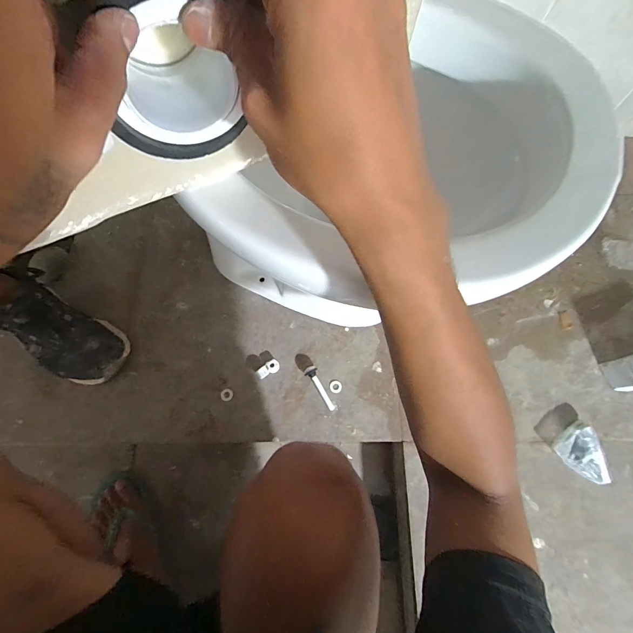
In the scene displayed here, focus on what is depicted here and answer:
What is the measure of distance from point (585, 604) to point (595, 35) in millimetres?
928

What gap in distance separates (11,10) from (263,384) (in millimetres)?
531

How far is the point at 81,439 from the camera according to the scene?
554mm

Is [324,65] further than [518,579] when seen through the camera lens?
No

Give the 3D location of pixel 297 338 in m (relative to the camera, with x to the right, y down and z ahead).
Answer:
(-0.035, 0.042, 0.608)

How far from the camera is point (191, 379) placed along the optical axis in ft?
1.924

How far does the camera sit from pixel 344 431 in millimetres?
563

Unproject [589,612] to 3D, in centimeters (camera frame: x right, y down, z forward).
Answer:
(40.3, 43.7, 48.3)

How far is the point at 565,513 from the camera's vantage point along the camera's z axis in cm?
51.9

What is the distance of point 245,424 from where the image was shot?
1.850 feet

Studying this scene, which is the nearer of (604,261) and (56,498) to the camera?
(56,498)

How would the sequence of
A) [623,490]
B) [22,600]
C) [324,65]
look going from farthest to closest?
1. [623,490]
2. [22,600]
3. [324,65]

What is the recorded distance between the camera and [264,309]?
62.0cm

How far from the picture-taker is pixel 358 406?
583mm

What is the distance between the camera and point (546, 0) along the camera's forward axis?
1.741 feet

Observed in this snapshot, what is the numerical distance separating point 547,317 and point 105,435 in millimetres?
821

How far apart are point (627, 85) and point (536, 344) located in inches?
21.86

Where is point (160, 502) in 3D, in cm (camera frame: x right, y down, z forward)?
(-28.6, 34.0, 60.0)

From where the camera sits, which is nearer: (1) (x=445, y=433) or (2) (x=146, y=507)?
(1) (x=445, y=433)

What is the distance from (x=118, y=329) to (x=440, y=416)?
1.907ft

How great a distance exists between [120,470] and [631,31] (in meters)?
1.204

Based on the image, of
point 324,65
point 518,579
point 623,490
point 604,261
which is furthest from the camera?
point 604,261

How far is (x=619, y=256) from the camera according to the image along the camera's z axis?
647mm
